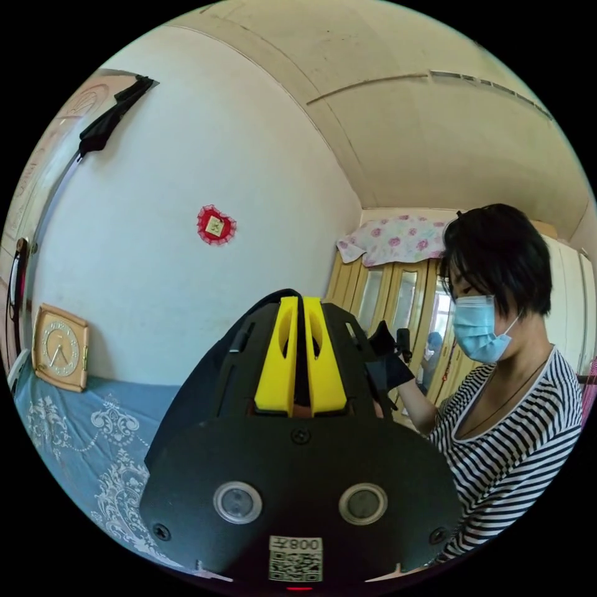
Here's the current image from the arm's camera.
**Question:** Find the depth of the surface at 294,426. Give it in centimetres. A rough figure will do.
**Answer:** It's roughly 5 cm from the lens.

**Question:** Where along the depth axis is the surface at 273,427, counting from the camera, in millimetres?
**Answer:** The depth is 52 mm.

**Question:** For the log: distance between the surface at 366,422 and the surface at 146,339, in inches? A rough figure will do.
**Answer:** About 46 in, straight-line.

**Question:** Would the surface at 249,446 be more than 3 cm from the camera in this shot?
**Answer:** Yes.

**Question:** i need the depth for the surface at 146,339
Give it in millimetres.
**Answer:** The surface at 146,339 sits about 761 mm away.

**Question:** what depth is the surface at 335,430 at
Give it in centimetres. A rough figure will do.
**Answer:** Maybe 5 cm.

